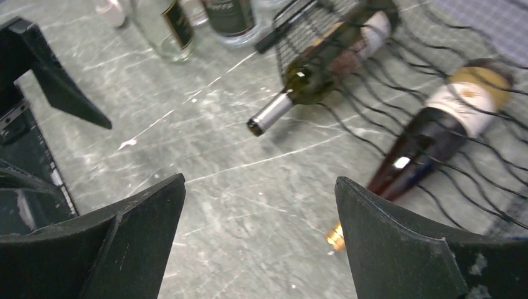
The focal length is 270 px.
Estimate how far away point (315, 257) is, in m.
0.372
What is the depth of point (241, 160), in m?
0.428
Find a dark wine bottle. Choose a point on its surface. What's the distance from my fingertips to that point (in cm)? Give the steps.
Where the fingertips would meet: at (258, 182), depth: about 14.9 cm
Dark wine bottle: at (447, 123), depth: about 33.4 cm
Ahead = object depth - fingertip depth = 33.4 - 14.9 = 18.5 cm
Right of the fingertips: about 22.9 cm
Down from the fingertips: about -5.0 cm
Total distance = sqrt(ahead^2 + right^2 + down^2) = sqrt(18.5^2 + 22.9^2 + (-5.0)^2) = 29.9 cm
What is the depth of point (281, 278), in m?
0.368
